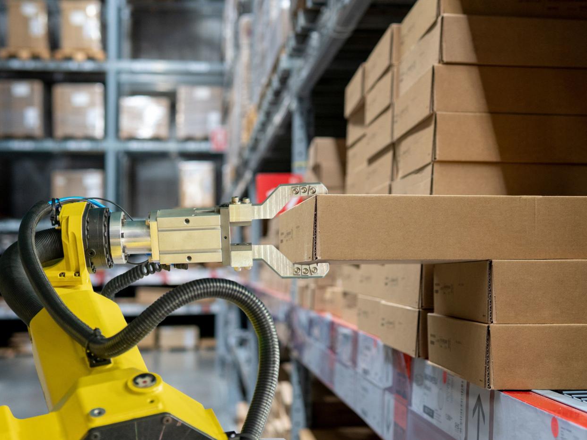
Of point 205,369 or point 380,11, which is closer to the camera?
point 380,11

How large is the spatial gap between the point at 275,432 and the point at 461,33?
2.52 metres

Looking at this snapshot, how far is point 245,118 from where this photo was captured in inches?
183

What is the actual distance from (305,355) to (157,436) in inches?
64.3

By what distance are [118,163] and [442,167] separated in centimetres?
696

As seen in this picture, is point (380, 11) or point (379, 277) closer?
point (379, 277)

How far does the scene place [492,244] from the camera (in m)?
0.89

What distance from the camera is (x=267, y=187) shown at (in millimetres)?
2906

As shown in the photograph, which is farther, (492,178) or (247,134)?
(247,134)

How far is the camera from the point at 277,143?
3.78 meters

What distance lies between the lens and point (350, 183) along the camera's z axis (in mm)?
1891

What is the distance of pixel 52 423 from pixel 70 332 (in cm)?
12

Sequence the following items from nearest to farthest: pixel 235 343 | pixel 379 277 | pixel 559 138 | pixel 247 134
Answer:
pixel 559 138
pixel 379 277
pixel 247 134
pixel 235 343

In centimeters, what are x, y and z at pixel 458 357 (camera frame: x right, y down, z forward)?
(27, 22, 98)

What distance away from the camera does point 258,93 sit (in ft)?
12.4

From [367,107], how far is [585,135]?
2.16 feet

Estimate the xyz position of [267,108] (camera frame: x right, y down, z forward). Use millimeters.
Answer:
(-142, -597, 3264)

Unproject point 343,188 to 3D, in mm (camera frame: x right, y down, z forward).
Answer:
(191, -122, 2350)

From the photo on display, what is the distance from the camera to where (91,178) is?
23.4 feet

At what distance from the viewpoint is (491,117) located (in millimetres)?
1118

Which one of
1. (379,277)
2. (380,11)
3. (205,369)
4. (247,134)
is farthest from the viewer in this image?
(205,369)

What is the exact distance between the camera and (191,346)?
24.6 feet

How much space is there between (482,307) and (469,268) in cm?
7
